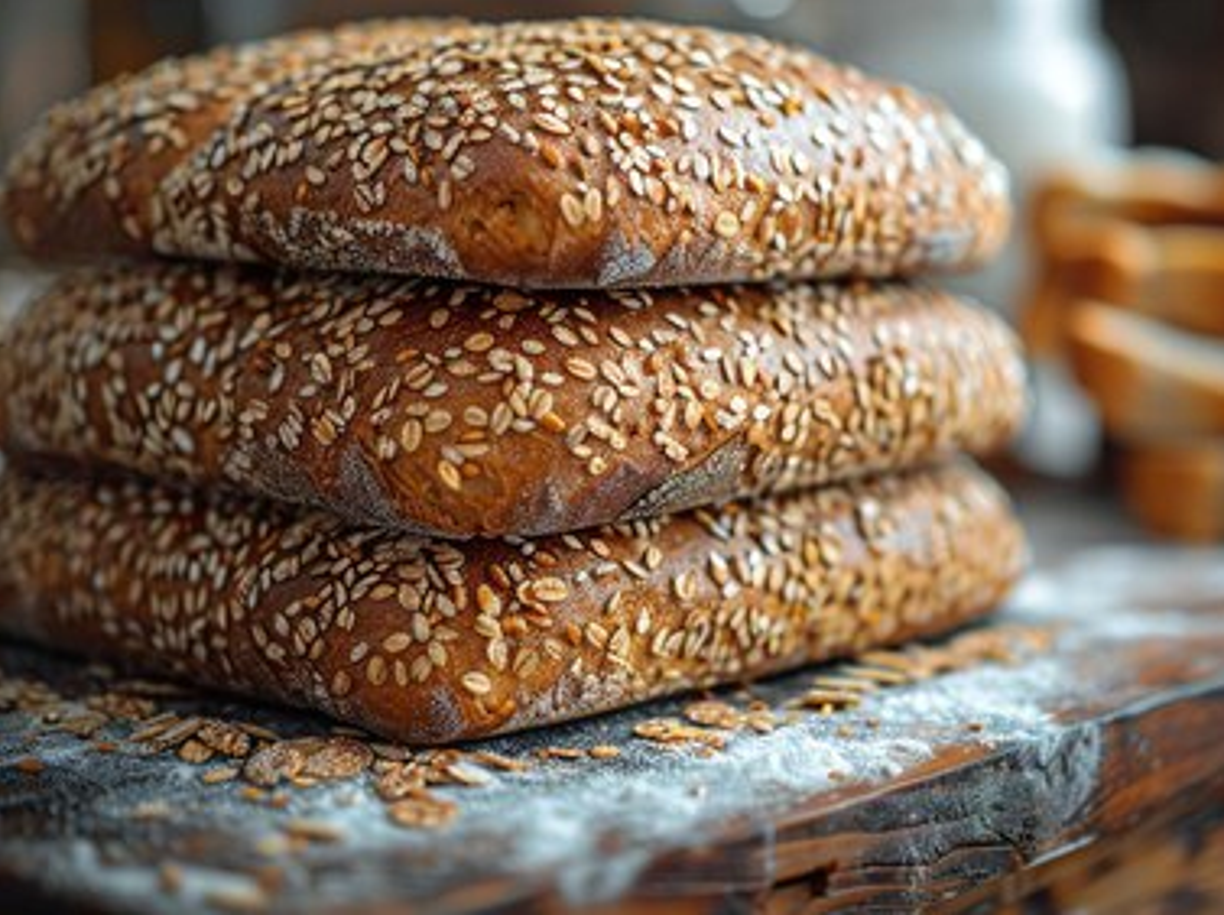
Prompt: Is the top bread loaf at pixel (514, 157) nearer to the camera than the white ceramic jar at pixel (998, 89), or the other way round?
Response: The top bread loaf

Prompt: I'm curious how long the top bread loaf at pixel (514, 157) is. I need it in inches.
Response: 7.7 in

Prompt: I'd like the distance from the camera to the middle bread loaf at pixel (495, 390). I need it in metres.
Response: 0.574 m

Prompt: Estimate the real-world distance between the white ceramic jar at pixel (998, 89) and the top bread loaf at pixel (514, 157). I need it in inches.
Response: 16.1 in

